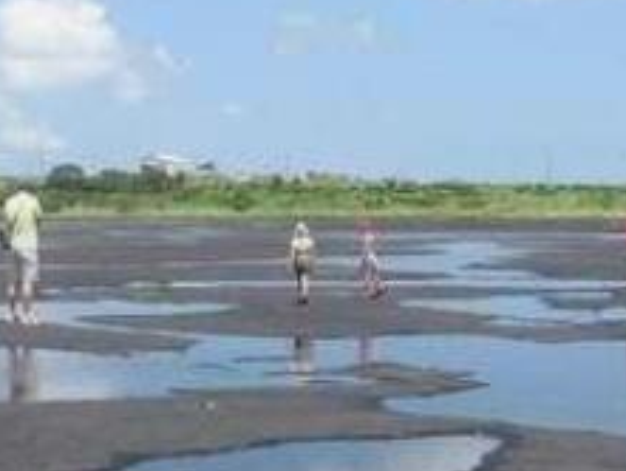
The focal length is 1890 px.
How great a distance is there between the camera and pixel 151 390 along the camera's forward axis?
69.2 feet

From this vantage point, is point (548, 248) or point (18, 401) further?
point (548, 248)

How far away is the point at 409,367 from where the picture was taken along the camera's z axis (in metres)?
23.8

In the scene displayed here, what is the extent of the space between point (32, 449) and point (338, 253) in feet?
147

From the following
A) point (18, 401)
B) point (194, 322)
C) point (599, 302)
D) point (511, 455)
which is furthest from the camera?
point (599, 302)

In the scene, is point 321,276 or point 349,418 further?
point 321,276

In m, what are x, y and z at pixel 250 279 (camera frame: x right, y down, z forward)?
(-1.46, 1.03, 44.40)

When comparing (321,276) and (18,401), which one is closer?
(18,401)

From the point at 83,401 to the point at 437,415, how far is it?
3.75m

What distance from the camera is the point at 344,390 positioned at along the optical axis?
21065mm

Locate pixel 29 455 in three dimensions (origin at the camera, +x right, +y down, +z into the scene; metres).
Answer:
(-2.39, 1.85, 15.83)

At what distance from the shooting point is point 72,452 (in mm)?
15989

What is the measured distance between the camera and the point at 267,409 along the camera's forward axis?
1921 cm

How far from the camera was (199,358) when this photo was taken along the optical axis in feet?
81.9

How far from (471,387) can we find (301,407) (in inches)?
117

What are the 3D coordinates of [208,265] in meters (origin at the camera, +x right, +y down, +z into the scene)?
(-2.87, 0.81, 51.76)

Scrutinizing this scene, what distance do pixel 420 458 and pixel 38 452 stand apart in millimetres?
3261

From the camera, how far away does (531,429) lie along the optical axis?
1771cm

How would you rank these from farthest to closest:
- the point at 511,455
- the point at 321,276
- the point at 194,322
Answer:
1. the point at 321,276
2. the point at 194,322
3. the point at 511,455

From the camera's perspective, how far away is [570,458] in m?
15.9

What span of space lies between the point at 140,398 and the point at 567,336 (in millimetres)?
10619

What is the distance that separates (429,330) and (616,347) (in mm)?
3568

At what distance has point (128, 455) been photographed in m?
16.0
